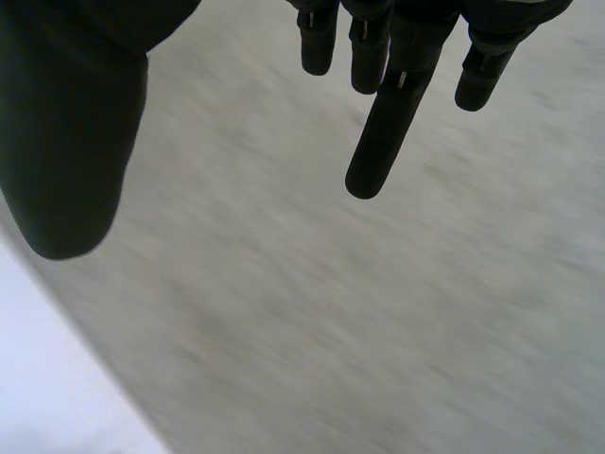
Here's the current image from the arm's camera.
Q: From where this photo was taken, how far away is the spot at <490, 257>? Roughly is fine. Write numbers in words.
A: sixty-one centimetres
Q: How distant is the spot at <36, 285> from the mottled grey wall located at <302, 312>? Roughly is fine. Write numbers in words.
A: forty-two centimetres
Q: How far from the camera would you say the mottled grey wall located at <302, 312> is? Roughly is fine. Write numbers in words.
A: fifty-nine centimetres
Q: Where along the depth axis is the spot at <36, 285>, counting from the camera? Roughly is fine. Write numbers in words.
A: fifty-seven centimetres
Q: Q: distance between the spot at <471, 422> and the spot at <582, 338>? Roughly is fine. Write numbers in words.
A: twenty-three centimetres
